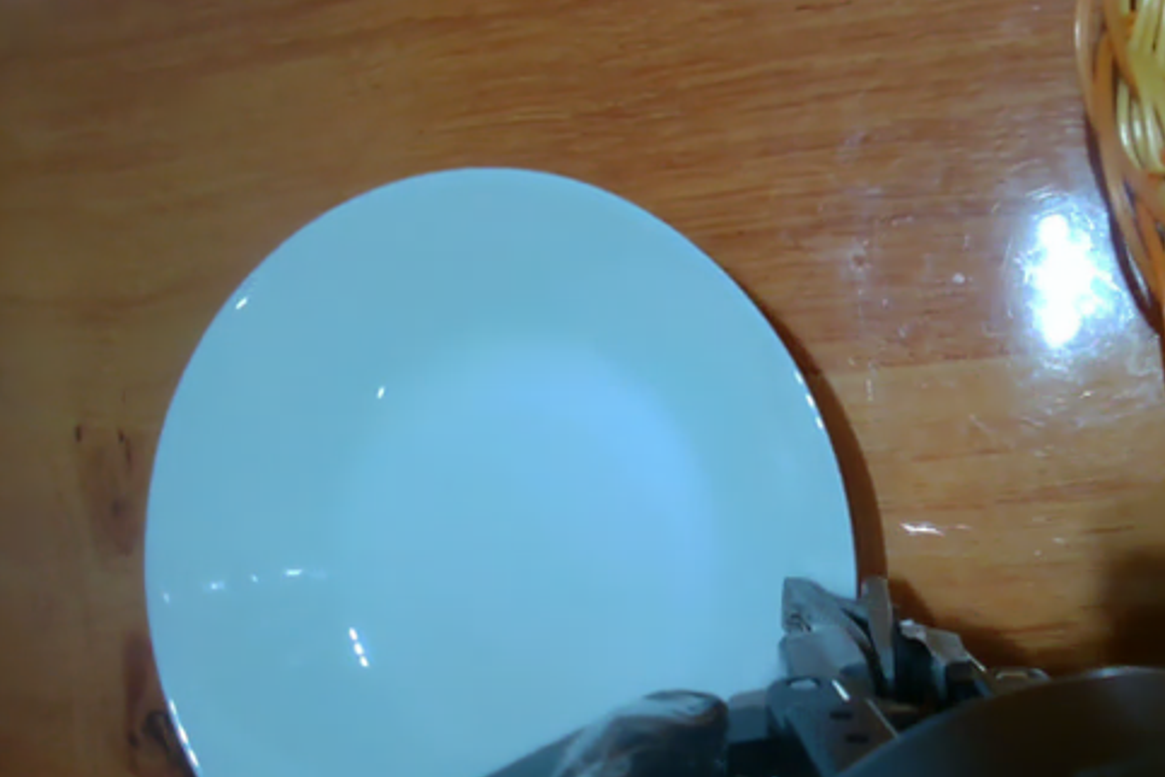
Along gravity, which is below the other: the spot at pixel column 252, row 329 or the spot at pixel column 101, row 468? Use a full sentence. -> Of the spot at pixel column 252, row 329 and the spot at pixel column 101, row 468, the spot at pixel column 101, row 468 is lower.
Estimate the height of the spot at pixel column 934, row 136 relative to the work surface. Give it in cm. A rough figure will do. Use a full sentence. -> Relative to the work surface, the height of the spot at pixel column 934, row 136 is 0 cm.
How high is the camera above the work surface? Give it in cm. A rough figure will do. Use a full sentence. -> The lens's height over the work surface is 27 cm.
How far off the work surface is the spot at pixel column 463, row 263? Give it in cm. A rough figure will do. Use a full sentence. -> The spot at pixel column 463, row 263 is 2 cm above the work surface.
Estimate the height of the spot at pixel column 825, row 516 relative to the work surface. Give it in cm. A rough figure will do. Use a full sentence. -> Relative to the work surface, the height of the spot at pixel column 825, row 516 is 3 cm.
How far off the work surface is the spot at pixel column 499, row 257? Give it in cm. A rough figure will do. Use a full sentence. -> Measured up from the work surface, the spot at pixel column 499, row 257 is at 2 cm.
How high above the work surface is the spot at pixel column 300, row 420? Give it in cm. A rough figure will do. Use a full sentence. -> Measured up from the work surface, the spot at pixel column 300, row 420 is at 2 cm.
